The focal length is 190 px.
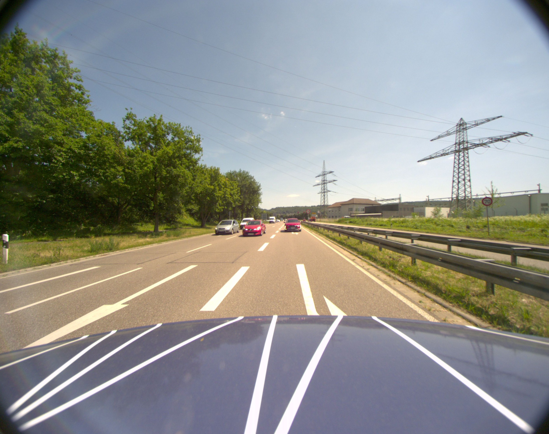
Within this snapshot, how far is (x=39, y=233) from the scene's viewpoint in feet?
48.8

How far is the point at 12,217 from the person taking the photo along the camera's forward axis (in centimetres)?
1357

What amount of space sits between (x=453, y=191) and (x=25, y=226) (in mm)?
66578

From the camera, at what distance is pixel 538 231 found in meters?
14.4

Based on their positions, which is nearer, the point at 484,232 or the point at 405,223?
the point at 484,232

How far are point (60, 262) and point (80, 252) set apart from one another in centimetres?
249

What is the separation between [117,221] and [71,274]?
20.6 meters

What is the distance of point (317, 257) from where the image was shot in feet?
25.7

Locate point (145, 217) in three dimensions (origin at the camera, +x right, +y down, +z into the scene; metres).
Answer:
(-21.51, -0.26, 31.87)

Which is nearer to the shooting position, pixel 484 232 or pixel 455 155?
pixel 484 232

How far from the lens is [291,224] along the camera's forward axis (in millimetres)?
21750

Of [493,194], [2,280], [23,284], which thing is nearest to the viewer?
[23,284]

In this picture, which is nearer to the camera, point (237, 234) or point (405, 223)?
point (237, 234)

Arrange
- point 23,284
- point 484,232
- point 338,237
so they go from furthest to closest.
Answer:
point 484,232
point 338,237
point 23,284

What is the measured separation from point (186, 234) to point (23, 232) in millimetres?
10682

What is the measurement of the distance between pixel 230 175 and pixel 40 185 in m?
33.5

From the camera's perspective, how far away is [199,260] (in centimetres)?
814

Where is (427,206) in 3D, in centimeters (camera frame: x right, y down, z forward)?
(6193, -511, 7858)

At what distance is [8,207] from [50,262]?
11.1 meters

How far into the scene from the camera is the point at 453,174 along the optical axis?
1746 inches

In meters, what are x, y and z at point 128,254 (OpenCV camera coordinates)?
(-7.69, 1.85, 10.06)

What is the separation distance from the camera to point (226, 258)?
27.7ft

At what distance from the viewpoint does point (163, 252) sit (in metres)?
10.5
